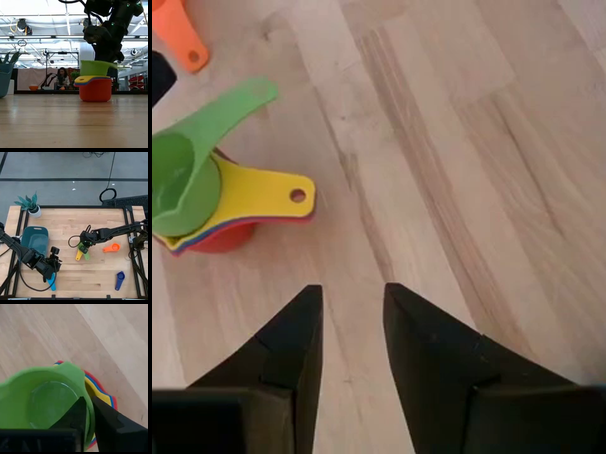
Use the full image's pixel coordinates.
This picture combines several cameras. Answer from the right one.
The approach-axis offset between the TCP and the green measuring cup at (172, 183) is 7.0 inches.
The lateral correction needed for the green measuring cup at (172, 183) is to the left.
